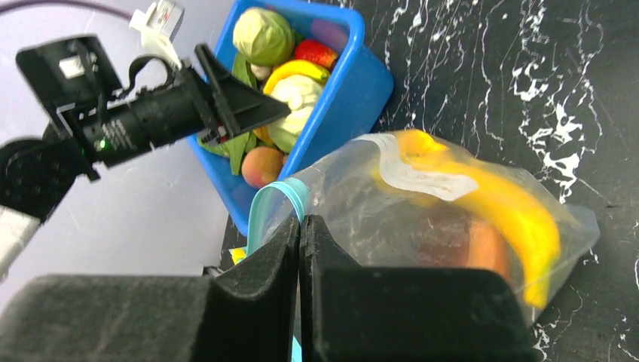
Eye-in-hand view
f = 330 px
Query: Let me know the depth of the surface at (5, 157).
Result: Around 26.2 centimetres.
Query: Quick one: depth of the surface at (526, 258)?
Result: 24.5 centimetres or so.
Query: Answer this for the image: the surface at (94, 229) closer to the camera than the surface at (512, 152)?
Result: no
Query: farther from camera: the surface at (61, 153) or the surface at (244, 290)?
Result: The surface at (61, 153) is the more distant one.
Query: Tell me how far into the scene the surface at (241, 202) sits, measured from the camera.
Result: 48.9 centimetres or so.
